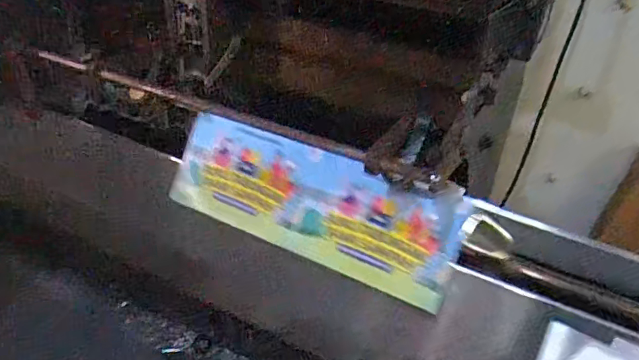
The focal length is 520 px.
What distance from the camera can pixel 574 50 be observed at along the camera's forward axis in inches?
34.60

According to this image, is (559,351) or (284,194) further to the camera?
(284,194)

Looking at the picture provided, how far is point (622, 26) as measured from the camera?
0.829m

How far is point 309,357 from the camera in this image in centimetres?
66.9

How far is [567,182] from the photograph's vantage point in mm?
963

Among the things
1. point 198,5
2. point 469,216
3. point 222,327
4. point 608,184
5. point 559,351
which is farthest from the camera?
point 608,184

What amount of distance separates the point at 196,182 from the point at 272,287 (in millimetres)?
212

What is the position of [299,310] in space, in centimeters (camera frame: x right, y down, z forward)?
(-2.6, 17.4, 69.5)

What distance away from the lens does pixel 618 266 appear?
1.449 ft

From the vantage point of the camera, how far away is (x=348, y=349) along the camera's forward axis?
657 millimetres

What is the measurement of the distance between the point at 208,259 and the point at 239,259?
0.047m

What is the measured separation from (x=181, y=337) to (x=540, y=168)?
0.706 metres

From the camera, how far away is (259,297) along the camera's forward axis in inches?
28.06

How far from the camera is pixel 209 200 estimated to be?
1.874 feet

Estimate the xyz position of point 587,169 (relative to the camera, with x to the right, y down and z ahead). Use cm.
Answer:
(48.4, -2.0, 93.6)

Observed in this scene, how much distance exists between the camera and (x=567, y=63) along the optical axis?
0.890m

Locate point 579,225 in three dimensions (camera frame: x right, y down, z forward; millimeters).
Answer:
(488, 85, 973)

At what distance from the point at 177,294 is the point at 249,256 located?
0.115m

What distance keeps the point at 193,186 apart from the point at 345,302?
250 mm

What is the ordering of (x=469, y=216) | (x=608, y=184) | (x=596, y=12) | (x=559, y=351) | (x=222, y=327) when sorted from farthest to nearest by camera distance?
1. (x=608, y=184)
2. (x=596, y=12)
3. (x=222, y=327)
4. (x=469, y=216)
5. (x=559, y=351)

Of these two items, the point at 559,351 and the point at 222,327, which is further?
the point at 222,327

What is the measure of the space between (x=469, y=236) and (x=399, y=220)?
0.066m

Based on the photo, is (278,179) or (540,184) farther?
(540,184)
